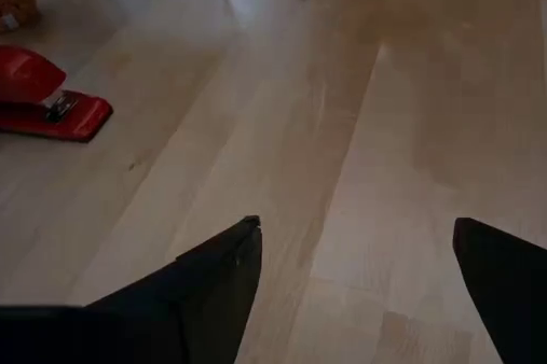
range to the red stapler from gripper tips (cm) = 26
